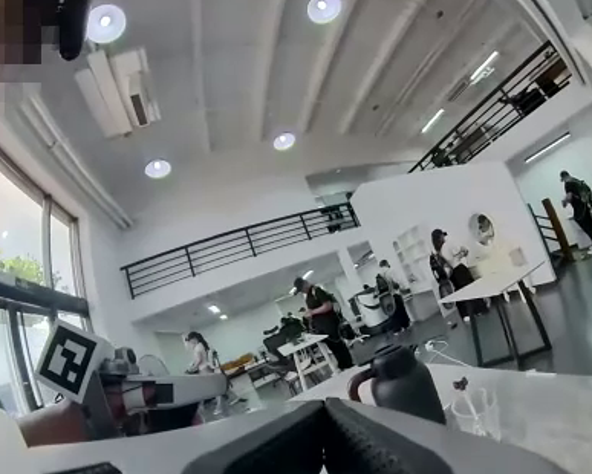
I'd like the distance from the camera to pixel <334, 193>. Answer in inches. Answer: approx. 289.1 in
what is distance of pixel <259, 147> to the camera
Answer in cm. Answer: approx. 682.2 cm
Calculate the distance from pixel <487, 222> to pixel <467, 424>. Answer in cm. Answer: approx. 385.9 cm
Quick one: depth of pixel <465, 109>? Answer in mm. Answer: approx. 6297 mm
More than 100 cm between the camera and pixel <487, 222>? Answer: yes
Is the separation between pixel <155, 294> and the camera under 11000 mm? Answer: yes
